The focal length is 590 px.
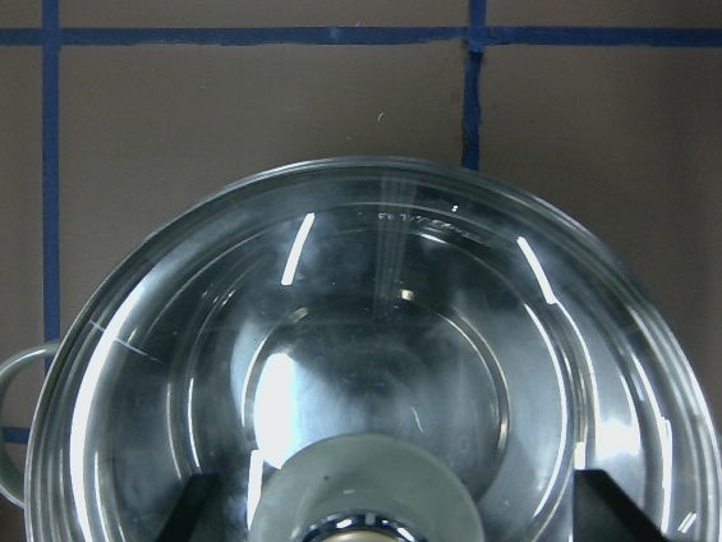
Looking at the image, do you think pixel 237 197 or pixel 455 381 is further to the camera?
pixel 455 381

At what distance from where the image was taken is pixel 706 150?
1.069 ft

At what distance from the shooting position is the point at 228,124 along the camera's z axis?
337mm

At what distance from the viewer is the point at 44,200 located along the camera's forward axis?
34.5 cm

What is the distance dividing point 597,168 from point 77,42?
303mm

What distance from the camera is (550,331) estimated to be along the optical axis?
275mm

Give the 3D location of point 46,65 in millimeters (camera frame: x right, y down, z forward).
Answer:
(-182, -119, 340)

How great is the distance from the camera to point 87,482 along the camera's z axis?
22.2 cm

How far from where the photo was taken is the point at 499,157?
0.33 metres

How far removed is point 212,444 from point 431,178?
0.17 m

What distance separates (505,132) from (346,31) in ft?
0.34

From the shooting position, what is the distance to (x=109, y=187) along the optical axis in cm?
34.3

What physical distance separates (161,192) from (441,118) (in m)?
0.17

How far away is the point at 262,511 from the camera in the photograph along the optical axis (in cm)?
16.7

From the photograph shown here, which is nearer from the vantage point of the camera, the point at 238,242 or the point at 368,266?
the point at 238,242

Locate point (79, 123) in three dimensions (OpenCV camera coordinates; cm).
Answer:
(-16.3, -8.6, 34.1)

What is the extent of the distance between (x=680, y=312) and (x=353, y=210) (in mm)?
212

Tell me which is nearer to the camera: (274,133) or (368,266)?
(368,266)

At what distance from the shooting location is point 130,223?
13.52 inches

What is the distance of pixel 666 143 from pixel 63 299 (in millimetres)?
354

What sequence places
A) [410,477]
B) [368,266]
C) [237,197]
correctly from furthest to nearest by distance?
[368,266] > [237,197] > [410,477]

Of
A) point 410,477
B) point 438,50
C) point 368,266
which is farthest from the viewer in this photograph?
point 438,50

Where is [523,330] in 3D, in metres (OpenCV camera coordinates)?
(0.077, 0.028, 0.283)
